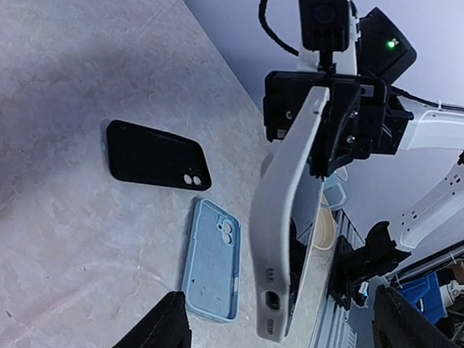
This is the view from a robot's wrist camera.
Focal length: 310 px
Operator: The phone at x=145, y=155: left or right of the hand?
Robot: For the phone at x=145, y=155, it's left.
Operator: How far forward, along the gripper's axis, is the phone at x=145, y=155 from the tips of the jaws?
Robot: Around 0.251 metres to go.
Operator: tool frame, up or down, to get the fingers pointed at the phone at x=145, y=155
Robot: You'd move down.
